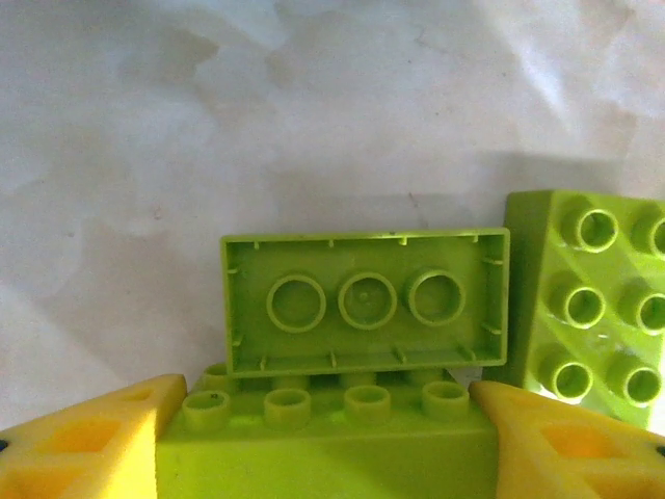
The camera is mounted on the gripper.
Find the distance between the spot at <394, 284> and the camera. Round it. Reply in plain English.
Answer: I'd say 9cm.
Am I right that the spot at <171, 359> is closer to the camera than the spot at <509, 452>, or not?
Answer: No
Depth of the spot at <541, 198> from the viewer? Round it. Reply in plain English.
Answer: 9cm from the camera.
